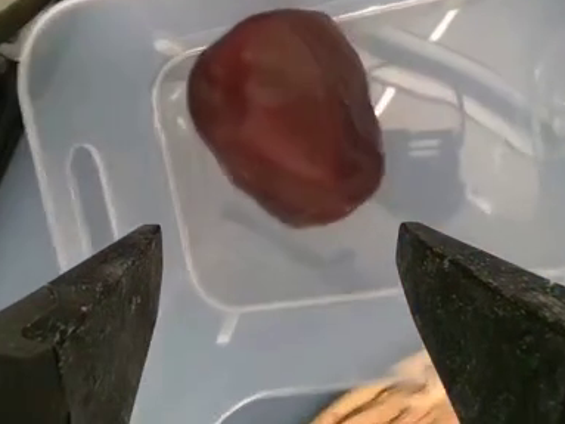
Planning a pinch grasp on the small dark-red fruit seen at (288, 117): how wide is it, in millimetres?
54 millimetres
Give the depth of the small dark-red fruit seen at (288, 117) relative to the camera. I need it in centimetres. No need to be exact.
14 centimetres
